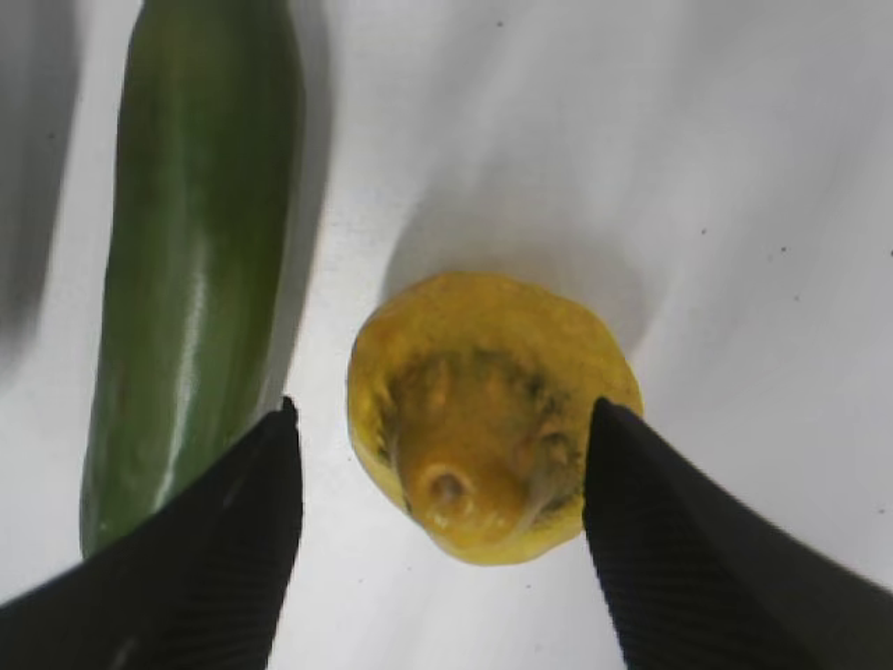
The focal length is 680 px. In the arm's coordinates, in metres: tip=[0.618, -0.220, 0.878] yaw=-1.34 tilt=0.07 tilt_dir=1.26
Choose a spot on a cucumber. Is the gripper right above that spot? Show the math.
Cucumber: pixel (212, 98)
Where the gripper would land: (443, 453)
Gap right in the image ≈ -0.050 m
Gap up in the image ≈ 0.056 m
Image right, in the arm's axes = (cos(yaw), sin(yaw)) = (cos(-1.34), sin(-1.34)) = (0.229, -0.973)
Image up, in the arm's axes = (-sin(yaw), cos(yaw)) = (0.973, 0.229)
Move = gap right * image right + gap up * image up = -0.050 * (0.229, -0.973) + 0.056 * (0.973, 0.229) = (0.043, 0.061) m
New position = tip + move = (0.618, -0.220) + (0.043, 0.061) = (0.661, -0.159) m
Length of the move = sqrt(0.043^2 + 0.061^2) = 0.075 m
Lined up (within 0.02 m)? 0.075 >= 0.02, so no
